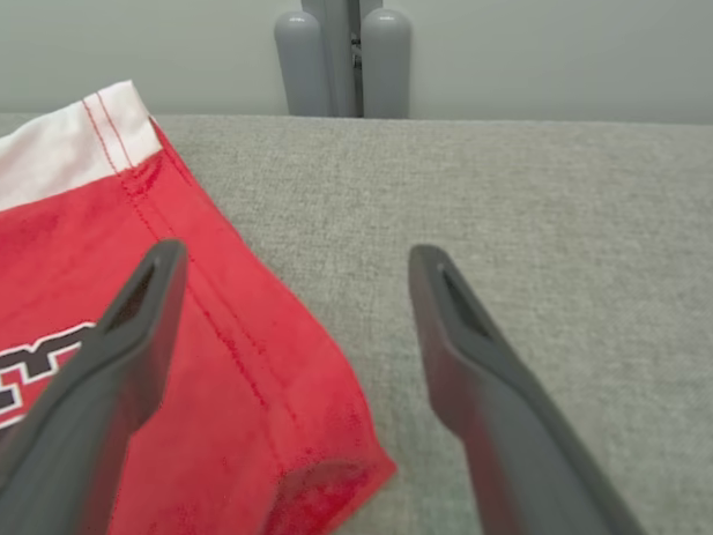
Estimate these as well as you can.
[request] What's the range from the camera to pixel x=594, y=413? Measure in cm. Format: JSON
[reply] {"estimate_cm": 14.1}
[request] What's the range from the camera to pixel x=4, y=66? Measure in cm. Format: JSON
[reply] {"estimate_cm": 48.2}
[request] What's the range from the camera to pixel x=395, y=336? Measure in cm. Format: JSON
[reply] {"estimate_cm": 15.4}
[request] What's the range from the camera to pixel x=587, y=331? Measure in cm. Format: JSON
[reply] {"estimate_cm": 15.5}
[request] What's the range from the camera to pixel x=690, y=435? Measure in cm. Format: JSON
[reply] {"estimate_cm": 13.8}
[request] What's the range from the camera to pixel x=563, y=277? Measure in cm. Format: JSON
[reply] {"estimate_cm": 16.6}
